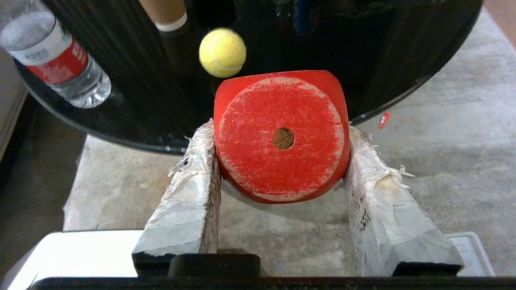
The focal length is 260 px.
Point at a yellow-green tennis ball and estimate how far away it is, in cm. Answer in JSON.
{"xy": [223, 45], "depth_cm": 34.3}
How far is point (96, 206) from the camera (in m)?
0.78
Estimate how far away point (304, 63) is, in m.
0.39
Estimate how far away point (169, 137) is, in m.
0.35
